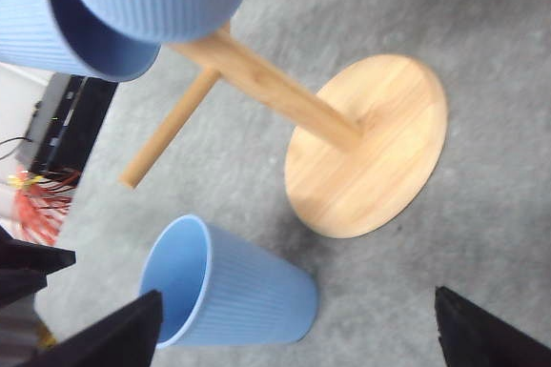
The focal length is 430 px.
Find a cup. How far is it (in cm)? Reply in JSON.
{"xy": [230, 294], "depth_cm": 25.9}
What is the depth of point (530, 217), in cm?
23.5
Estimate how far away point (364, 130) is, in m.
0.328
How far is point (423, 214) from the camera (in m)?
0.283
